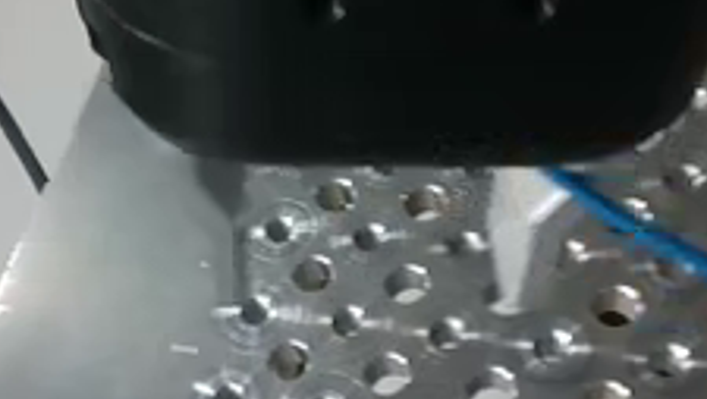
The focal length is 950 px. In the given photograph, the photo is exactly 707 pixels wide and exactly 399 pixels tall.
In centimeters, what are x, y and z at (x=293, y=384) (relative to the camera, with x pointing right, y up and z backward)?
(-1.2, -3.6, -18.6)

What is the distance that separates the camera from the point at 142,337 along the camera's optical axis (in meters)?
0.198

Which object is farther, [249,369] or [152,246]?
[152,246]

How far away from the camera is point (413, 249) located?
19.8 cm

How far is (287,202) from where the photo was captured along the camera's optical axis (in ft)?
0.692

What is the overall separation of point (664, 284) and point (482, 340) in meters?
0.036

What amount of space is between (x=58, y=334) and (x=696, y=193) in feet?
0.444

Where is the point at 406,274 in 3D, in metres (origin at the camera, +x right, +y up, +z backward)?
(0.011, -0.016, -0.196)

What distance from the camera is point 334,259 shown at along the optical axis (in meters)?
0.200

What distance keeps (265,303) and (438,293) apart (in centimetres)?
3.6

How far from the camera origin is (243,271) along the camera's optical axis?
0.203 meters

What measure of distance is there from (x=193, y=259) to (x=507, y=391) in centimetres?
7.3

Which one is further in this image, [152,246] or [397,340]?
[152,246]

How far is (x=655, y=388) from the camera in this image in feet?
0.571

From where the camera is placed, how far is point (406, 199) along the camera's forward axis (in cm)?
20.6

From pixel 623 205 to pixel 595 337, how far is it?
0.030 meters

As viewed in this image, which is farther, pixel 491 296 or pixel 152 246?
pixel 152 246

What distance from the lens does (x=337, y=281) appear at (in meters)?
0.197

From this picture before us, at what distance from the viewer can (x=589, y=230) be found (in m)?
0.193

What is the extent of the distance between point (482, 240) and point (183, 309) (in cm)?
6.4

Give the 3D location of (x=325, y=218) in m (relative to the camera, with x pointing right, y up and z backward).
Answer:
(-0.006, -0.004, -0.207)
